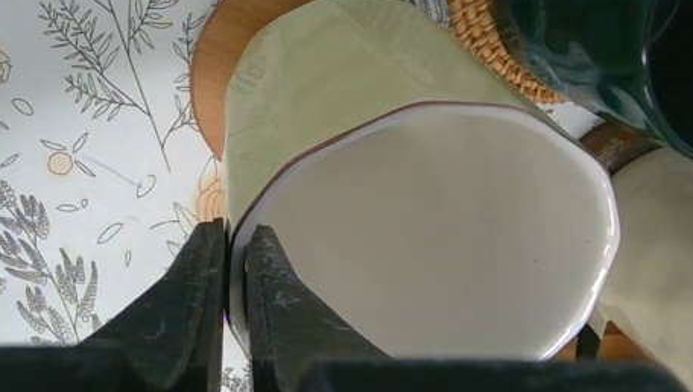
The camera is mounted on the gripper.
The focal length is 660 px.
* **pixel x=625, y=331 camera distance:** 285mm
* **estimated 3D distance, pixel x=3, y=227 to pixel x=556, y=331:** 197mm
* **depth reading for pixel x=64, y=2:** 212mm
